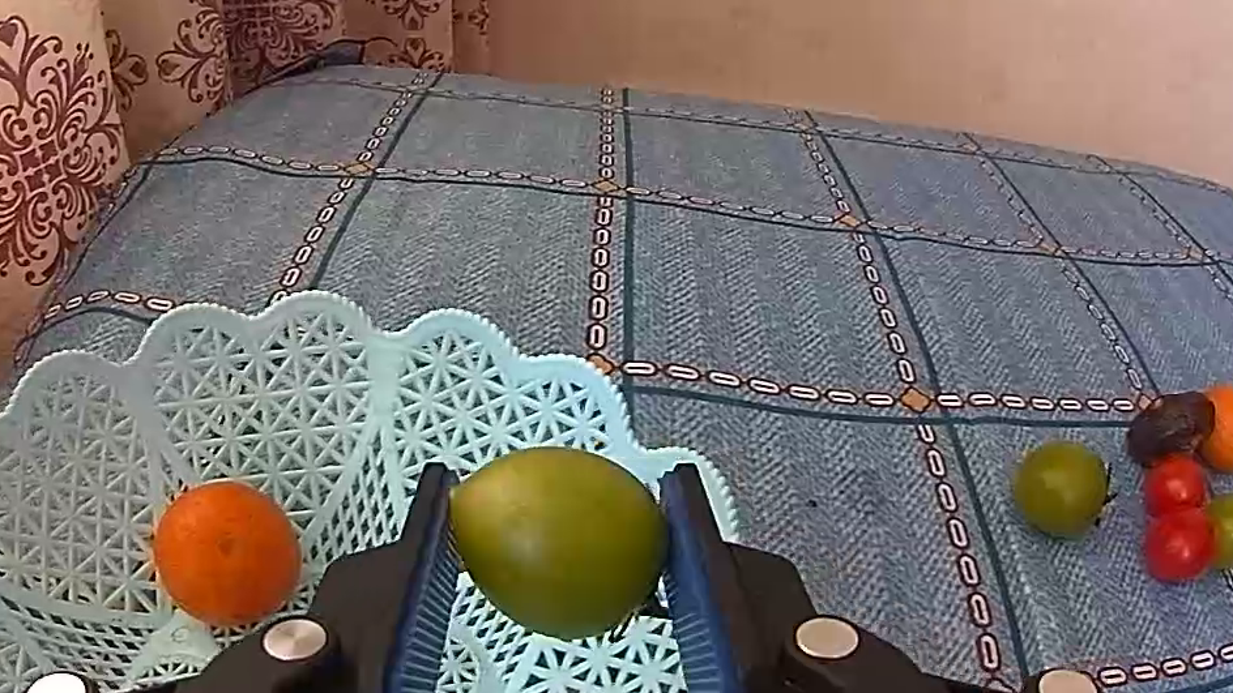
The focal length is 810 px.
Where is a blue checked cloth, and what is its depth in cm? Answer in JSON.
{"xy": [824, 269], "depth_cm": 35.5}
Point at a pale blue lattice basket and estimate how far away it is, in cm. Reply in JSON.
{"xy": [67, 424], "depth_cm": 19.3}
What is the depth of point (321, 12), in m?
0.571
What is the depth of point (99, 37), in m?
0.345
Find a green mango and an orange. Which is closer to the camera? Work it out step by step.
Green mango: pixel (555, 538), depth ~ 10.1 cm
Orange: pixel (226, 552), depth ~ 18.1 cm
Comparison: 10.1 < 18.1
Answer: green mango
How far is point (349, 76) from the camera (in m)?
0.518
